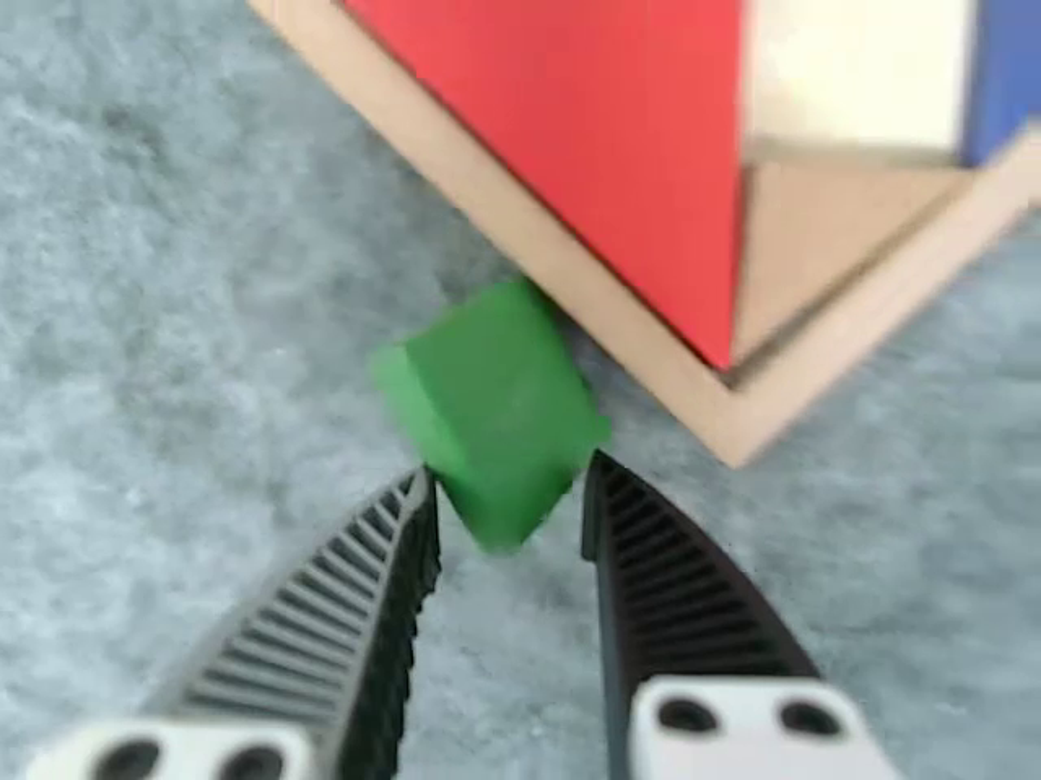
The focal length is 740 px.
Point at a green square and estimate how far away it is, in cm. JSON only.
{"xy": [492, 411], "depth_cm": 11.3}
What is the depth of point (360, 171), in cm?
12.1
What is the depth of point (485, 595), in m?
0.14
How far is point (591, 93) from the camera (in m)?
0.11
